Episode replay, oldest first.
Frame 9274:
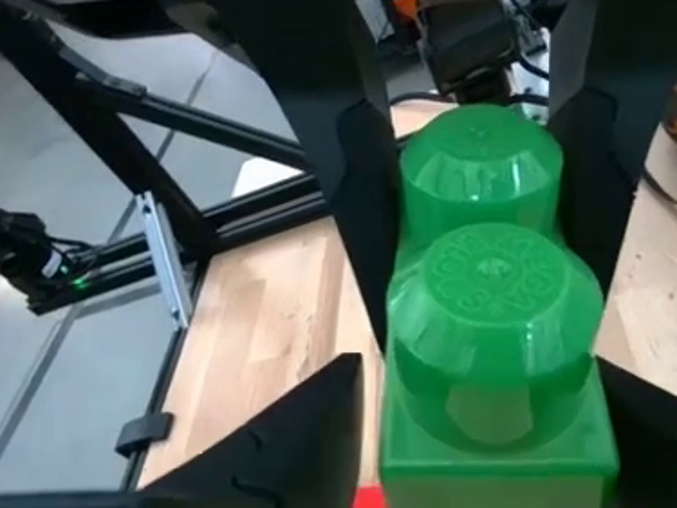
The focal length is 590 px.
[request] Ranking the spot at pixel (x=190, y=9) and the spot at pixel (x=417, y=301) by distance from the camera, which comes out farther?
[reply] spot at pixel (x=190, y=9)
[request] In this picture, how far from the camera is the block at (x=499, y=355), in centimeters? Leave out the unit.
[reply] 6.6
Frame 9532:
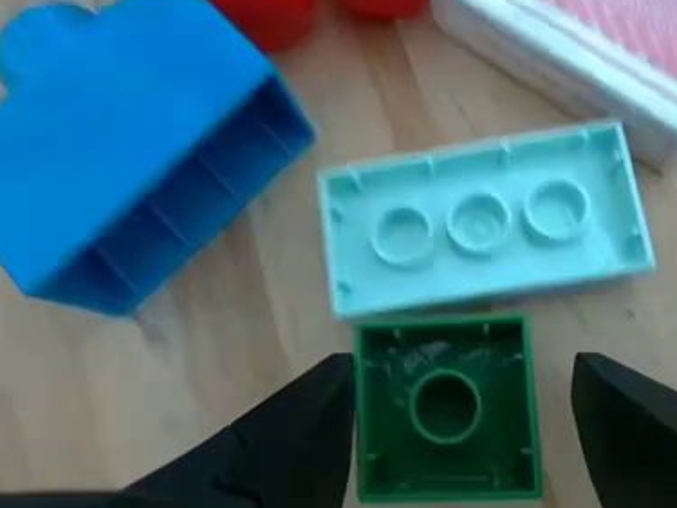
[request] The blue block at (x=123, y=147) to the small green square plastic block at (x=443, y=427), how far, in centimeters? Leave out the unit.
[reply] 7.9
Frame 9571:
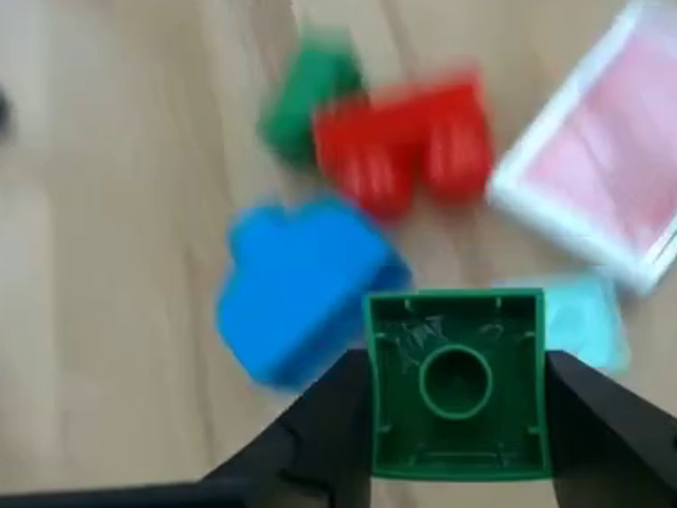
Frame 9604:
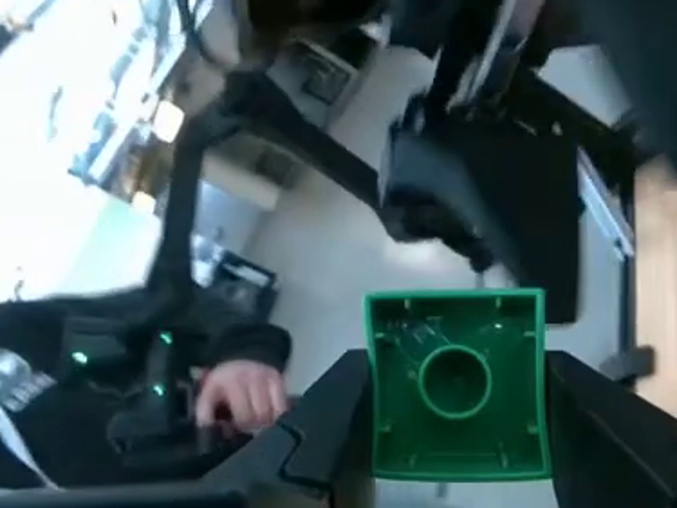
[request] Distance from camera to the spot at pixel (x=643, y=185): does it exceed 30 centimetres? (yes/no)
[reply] Yes
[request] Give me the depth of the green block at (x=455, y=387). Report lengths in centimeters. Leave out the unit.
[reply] 9.9
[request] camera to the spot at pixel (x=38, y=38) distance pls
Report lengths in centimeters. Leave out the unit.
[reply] 307.0
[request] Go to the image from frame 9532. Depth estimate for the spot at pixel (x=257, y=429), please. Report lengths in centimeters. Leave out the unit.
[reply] 7.3
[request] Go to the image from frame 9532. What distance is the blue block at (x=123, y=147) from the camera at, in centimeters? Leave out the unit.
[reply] 11.6
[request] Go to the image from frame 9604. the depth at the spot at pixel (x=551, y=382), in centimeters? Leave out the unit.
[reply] 9.2
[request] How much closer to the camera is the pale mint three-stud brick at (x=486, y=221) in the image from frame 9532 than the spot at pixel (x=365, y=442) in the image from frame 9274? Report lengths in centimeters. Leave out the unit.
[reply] 30.8
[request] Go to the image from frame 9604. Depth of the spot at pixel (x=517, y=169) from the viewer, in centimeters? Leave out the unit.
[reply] 16.9
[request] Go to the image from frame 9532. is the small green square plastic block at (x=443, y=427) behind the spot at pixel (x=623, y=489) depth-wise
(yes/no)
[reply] Yes
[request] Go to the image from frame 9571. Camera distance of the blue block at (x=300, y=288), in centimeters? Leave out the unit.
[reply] 19.7
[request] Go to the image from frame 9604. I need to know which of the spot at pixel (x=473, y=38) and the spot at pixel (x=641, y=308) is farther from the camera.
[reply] spot at pixel (x=641, y=308)
